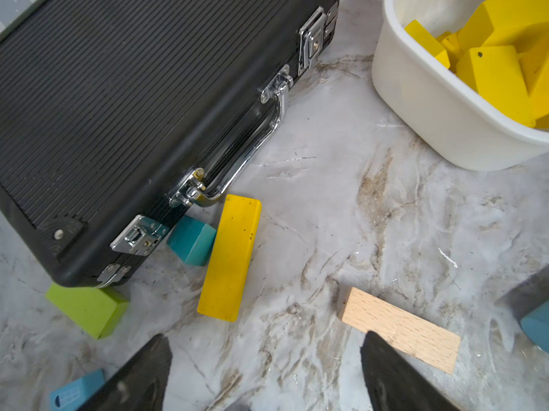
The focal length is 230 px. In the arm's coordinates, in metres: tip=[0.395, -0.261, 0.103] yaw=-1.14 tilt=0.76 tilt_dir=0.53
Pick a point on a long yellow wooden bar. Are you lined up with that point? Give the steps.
Long yellow wooden bar: pixel (230, 258)
Going straight down, the gripper lands at: (276, 316)
Offset right in the image ≈ -0.034 m
Offset up in the image ≈ 0.041 m
Image right, in the arm's axes = (cos(yaw), sin(yaw)) = (cos(-1.14), sin(-1.14)) = (0.418, -0.909)
Image up, in the arm's axes = (-sin(yaw), cos(yaw)) = (0.909, 0.418)
Move = offset right × image right + offset up × image up = -0.034 × (0.418, -0.909) + 0.041 × (0.909, 0.418) = (0.023, 0.048) m
Goal = tip + move = (0.395, -0.261) + (0.023, 0.048) = (0.418, -0.213) m
Distance to move = √(0.023² + 0.048²) = 0.053 m
Lined up (within 0.02 m)? 0.053 ≥ 0.02, so no
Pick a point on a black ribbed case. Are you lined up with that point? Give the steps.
Black ribbed case: pixel (101, 117)
Going straight down, the gripper lands at: (276, 316)
Offset right in the image ≈ -0.119 m
Offset up in the image ≈ 0.131 m
Image right, in the arm's axes = (cos(yaw), sin(yaw)) = (cos(-1.14), sin(-1.14)) = (0.418, -0.909)
Image up, in the arm's axes = (-sin(yaw), cos(yaw)) = (0.909, 0.418)
Move = offset right × image right + offset up × image up = -0.119 × (0.418, -0.909) + 0.131 × (0.909, 0.418) = (0.069, 0.163) m
Goal = tip + move = (0.395, -0.261) + (0.069, 0.163) = (0.464, -0.098) m
Distance to move = √(0.069² + 0.163²) = 0.177 m
Lined up (within 0.02 m)? 0.177 ≥ 0.02, so no
